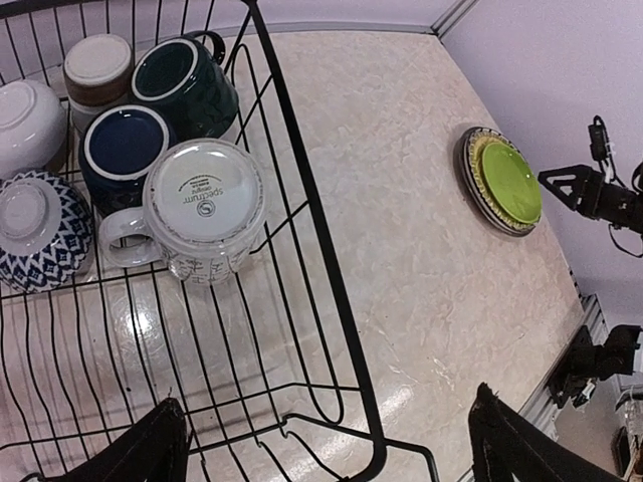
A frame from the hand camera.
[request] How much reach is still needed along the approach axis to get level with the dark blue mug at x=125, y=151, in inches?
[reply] ~7.2 inches
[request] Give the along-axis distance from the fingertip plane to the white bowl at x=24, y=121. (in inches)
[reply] ~7.7 inches
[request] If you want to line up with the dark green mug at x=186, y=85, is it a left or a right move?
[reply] left
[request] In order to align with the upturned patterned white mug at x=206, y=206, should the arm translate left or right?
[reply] left
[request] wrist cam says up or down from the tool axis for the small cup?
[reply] up
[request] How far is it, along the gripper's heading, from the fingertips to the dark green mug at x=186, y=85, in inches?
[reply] ~9.1 inches
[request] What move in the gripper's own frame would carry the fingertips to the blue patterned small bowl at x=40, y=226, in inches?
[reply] left 8.8 inches, up 0.0 inches, forward 5.6 inches
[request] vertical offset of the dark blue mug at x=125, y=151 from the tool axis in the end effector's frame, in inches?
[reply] up 1.8 inches
